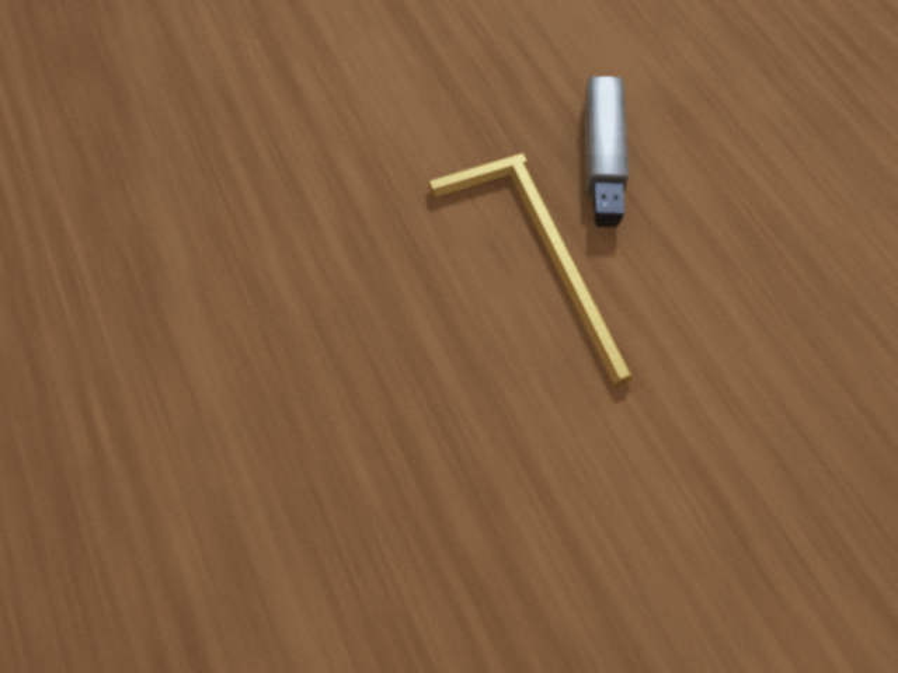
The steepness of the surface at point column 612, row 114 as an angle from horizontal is 0°.
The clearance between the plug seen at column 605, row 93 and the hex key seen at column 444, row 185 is 10mm.
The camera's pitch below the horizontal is 63°.
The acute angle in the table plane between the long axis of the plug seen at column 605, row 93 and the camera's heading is 3°.
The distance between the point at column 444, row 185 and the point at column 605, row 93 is 59mm.
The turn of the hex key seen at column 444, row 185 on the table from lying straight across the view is 70°.
